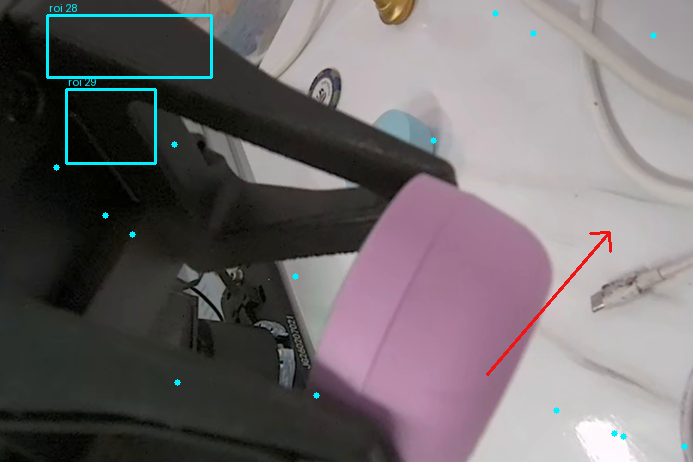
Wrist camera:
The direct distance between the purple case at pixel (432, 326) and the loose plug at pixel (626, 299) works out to 19.9 centimetres.
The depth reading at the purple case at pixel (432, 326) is 8.5 centimetres.
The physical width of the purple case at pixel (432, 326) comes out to 2.7 centimetres.
